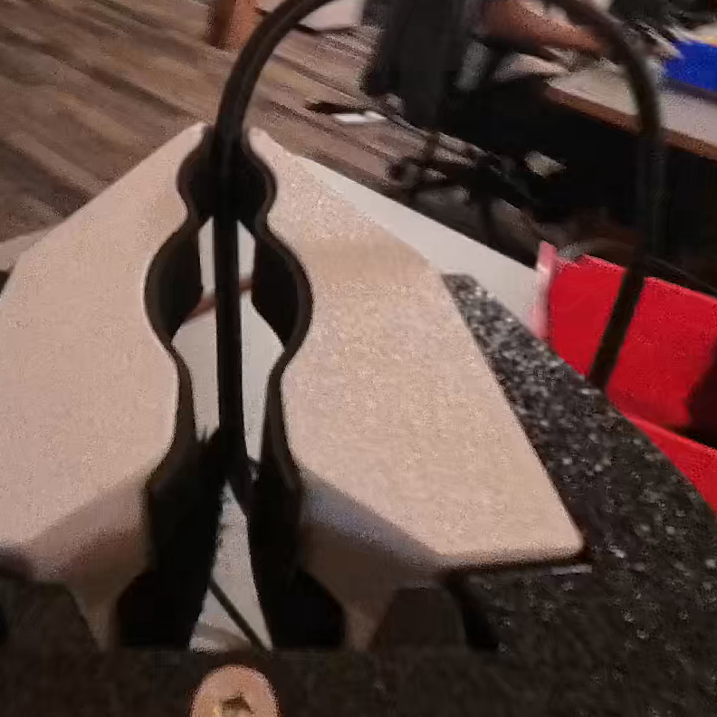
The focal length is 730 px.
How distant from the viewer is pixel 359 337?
0.291 ft

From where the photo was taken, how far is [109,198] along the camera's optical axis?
0.101 metres

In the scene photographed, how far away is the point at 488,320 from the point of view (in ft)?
0.307

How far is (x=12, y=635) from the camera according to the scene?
0.195 feet

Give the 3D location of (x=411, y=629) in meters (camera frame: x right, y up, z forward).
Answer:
(0.003, -0.020, 0.065)

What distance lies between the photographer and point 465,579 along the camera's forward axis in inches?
2.75

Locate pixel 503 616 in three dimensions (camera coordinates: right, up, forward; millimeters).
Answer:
(11, -19, 68)

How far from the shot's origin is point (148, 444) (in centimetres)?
7.3

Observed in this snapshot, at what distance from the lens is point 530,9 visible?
195.8 cm

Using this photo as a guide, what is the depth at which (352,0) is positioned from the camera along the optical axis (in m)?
4.595

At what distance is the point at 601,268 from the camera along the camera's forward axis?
0.646 meters
